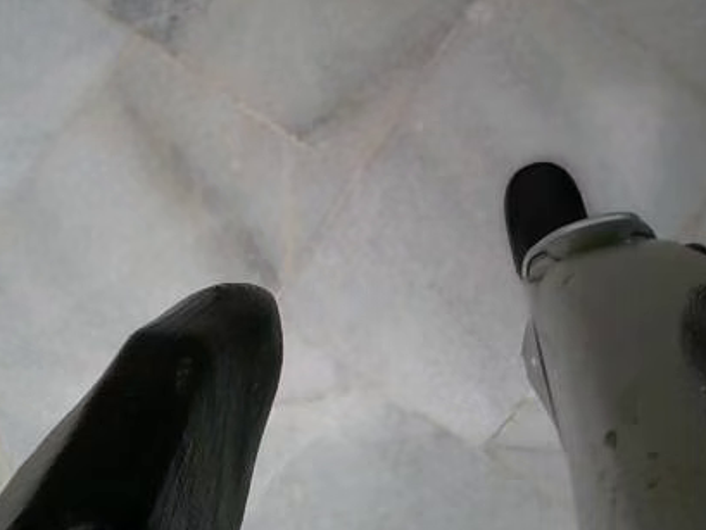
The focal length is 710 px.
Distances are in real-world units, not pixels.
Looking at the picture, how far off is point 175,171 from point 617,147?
1.352 feet

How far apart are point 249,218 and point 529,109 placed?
0.279 metres

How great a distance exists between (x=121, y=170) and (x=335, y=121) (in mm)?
217

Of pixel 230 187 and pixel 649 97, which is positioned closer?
pixel 649 97

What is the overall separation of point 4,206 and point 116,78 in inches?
6.97

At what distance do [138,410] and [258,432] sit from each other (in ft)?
0.115

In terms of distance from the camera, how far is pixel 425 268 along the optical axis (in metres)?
0.647

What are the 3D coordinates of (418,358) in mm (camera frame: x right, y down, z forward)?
(63, 88, 661)

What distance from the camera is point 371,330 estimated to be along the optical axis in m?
0.667

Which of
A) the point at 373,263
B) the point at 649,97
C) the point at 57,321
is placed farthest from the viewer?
the point at 57,321

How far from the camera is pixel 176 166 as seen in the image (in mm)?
684

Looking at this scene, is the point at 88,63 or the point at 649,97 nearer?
the point at 649,97

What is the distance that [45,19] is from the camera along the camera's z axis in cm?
69.4

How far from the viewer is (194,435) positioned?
67mm

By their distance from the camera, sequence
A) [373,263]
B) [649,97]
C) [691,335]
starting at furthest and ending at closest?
[373,263] > [649,97] > [691,335]

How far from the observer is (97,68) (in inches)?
27.12

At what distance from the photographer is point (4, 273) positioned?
2.440 ft

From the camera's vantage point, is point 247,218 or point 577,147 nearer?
point 577,147

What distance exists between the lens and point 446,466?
671mm

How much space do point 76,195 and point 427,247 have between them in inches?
13.73

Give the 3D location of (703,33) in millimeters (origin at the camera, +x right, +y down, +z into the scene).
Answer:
(301, -200, 568)

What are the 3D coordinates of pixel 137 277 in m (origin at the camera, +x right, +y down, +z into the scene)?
(-0.210, 0.012, 0.710)

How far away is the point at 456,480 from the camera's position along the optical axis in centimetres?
67.2
